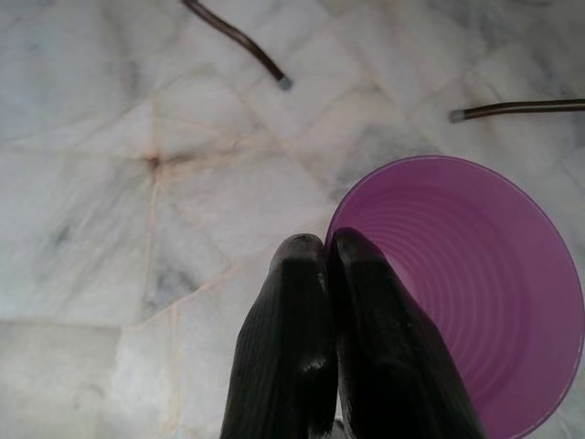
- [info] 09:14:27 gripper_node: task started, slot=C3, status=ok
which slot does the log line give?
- the log line gives slot C3.
- So how far is the purple cup @ [476, 292] from the spot at pixel [36, 130]?
- about 35.7 inches
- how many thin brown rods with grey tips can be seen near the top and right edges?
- there are two of them.
- Compare the depth of the spot at pixel [165, 128] and the spot at pixel [281, 251]; which is closer to the camera?
- the spot at pixel [281, 251]
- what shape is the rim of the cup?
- round, like a circle
- Need depth of the purple cup @ [476, 292] from the camera.
- about 5.1 inches
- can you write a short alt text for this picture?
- a black gripper reaches down to the rim of a purple cup on a marble-look floor.
- Let me know whether the spot at pixel [288, 50] is farther from the camera than 55 inches.
- no
